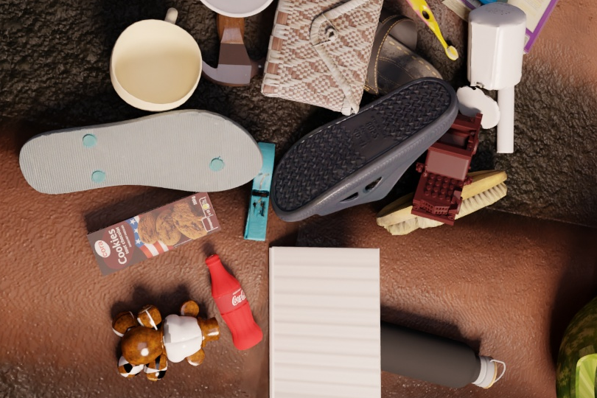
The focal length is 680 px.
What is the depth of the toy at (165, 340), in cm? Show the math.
Opposite edges: (113, 331), (219, 331)
Physical size parallel to the image plane ≈ 12.4 cm
Size in the image = 219 − 113 = 106 px
Depth = focal length × physical size ÷ size in the image = 680 × 12.4 ÷ 106 = 79.5 cm
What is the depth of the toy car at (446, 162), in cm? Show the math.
Opposite edges: (459, 114), (428, 218)
Physical size parallel to the image plane ≈ 14.2 cm
Size in the image = √((459 − 428)² + (218 − 114)²) = 109 px
Depth = focal length × physical size ÷ size in the image = 680 × 14.2 ÷ 109 = 88.6 cm
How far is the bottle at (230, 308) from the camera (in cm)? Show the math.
Opposite edges: (211, 255), (252, 347)
Physical size parallel to the image plane ≈ 12.3 cm
Size in the image = √((252 − 211)² + (347 − 255)²) = 101 px
Depth = focal length × physical size ÷ size in the image = 680 × 12.3 ÷ 101 = 82.8 cm
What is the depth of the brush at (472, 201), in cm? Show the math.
Opposite edges: (376, 223), (507, 178)
Physical size parallel to the image plane ≈ 18.6 cm
Size in the image = √((507 − 376)² + (223 − 178)²) = 139 px
Depth = focal length × physical size ÷ size in the image = 680 × 18.6 ÷ 139 = 91.0 cm
